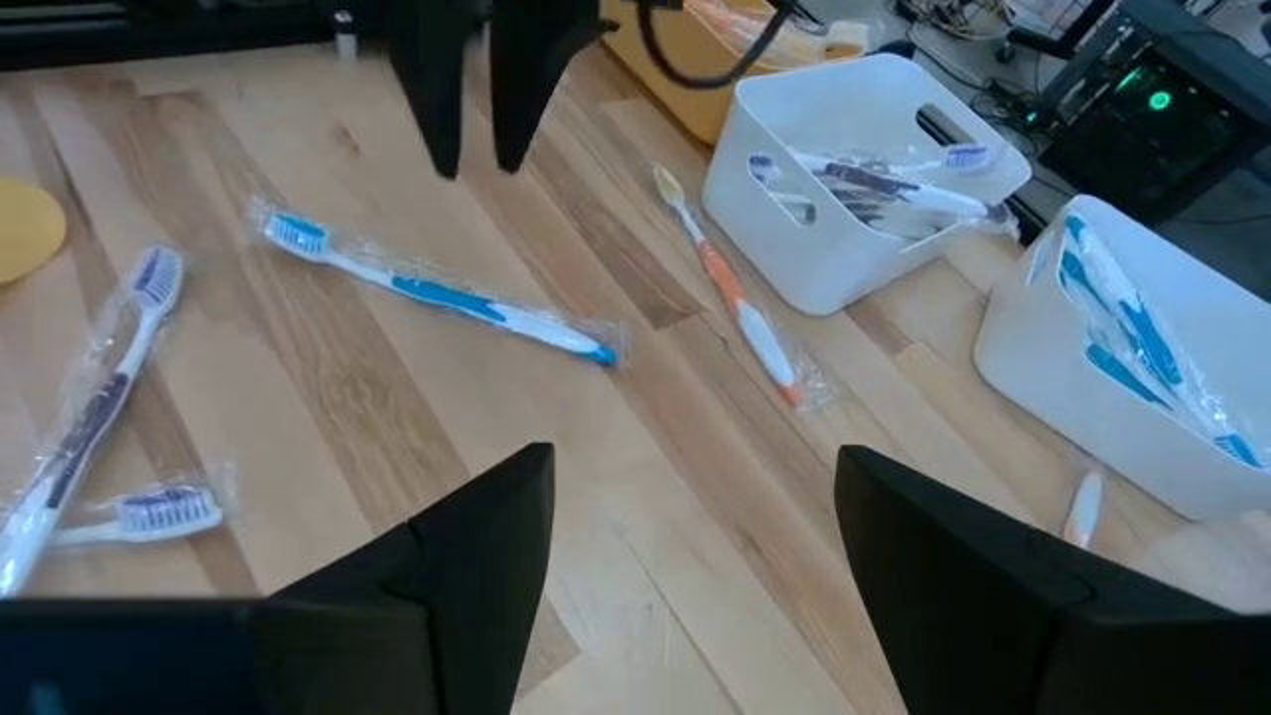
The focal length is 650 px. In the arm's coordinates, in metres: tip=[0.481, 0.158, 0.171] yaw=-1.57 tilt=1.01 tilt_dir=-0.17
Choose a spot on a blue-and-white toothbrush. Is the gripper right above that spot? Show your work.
Blue-and-white toothbrush: at (439, 290)
Going straight down, the gripper lands at: (542, 674)
Error right in the image ≈ -0.069 m
Error up in the image ≈ 0.173 m
Image right, in the arm's axes = (cos(yaw), sin(yaw)) = (cos(-1.57), sin(-1.57)) = (0.001, -1.000)
Image up, in the arm's axes = (-sin(yaw), cos(yaw)) = (1.000, 0.001)
Move = error right × image right + error up × image up = -0.069 × (0.001, -1.000) + 0.173 × (1.000, 0.001) = (0.173, 0.069) m
Target = tip + move = (0.481, 0.158) + (0.173, 0.069) = (0.654, 0.227) m
Distance to move = √(0.173² + 0.069²) = 0.186 m
Lined up (within 0.02 m)? 0.186 ≥ 0.02, so no
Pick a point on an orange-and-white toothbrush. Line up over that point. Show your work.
Orange-and-white toothbrush: at (759, 340)
Going straight down, the gripper lands at: (542, 674)
Error right in the image ≈ 0.110 m
Error up in the image ≈ 0.182 m
Image right, in the arm's axes = (cos(yaw), sin(yaw)) = (cos(-1.57), sin(-1.57)) = (0.001, -1.000)
Image up, in the arm's axes = (-sin(yaw), cos(yaw)) = (1.000, 0.001)
Move = error right × image right + error up × image up = 0.110 × (0.001, -1.000) + 0.182 × (1.000, 0.001) = (0.182, -0.110) m
Target = tip + move = (0.481, 0.158) + (0.182, -0.110) = (0.663, 0.048) m
Distance to move = √(0.182² + (-0.110)²) = 0.213 m
Already lined up (within 0.02 m)? 0.213 ≥ 0.02, so no
